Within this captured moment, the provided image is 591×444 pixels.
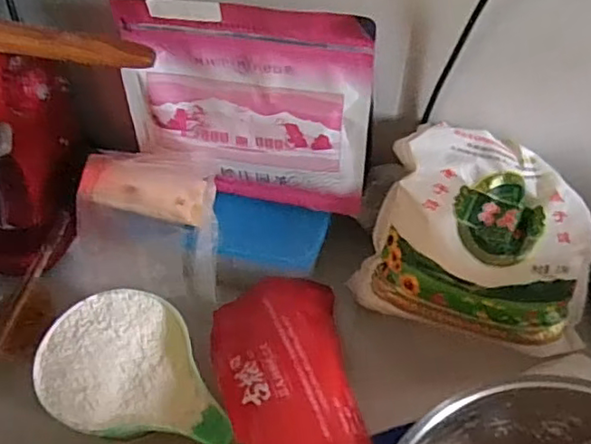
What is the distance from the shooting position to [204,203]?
58.8cm

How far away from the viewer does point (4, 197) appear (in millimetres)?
642

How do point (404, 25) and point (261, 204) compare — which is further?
point (261, 204)

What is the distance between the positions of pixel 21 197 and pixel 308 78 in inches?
13.17

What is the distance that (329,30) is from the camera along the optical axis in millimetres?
518

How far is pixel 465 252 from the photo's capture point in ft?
1.77

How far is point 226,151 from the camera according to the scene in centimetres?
60.7

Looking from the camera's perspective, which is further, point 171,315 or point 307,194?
point 307,194

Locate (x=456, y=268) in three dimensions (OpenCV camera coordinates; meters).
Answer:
(0.143, 0.041, 0.540)

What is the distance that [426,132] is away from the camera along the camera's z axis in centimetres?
56.9

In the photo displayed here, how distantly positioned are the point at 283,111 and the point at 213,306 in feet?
0.66

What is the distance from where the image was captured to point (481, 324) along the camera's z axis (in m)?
0.56

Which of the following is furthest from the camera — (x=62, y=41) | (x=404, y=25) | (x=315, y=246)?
(x=315, y=246)

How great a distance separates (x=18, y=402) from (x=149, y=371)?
0.427 ft

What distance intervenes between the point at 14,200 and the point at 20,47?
0.21m

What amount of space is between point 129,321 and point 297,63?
0.28 m

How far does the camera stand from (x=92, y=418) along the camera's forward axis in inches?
19.54

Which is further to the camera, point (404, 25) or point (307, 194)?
point (307, 194)

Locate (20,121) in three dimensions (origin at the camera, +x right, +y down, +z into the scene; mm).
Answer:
(-257, -93, 563)

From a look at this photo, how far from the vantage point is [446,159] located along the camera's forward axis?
1.843 ft

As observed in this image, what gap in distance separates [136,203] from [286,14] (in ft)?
0.73

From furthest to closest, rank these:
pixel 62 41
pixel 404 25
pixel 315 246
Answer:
pixel 315 246 → pixel 404 25 → pixel 62 41

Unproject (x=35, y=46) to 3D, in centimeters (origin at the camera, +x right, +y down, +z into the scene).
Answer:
(-21.0, -14.2, 48.8)
